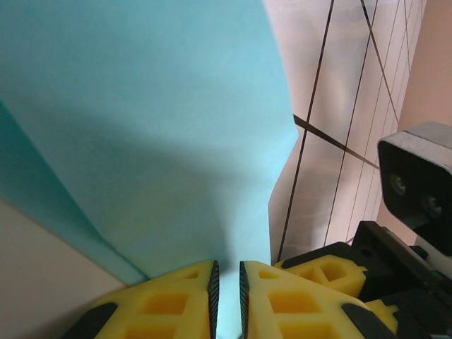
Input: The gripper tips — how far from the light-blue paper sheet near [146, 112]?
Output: Approximately 5.9 cm.
